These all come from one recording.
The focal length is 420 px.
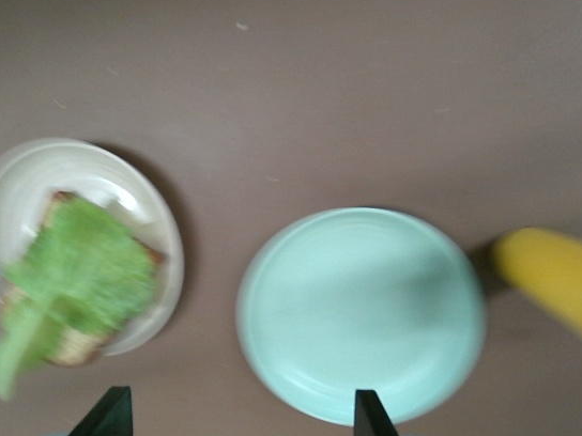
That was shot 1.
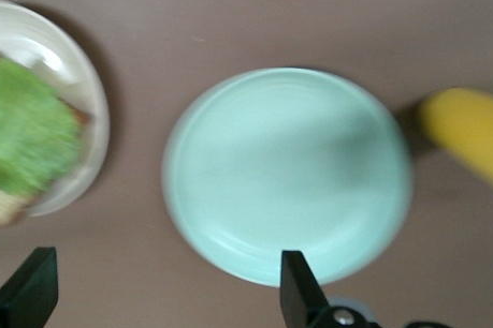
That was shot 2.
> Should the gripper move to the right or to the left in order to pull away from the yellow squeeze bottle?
left
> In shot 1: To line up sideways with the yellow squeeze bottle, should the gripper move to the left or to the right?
right
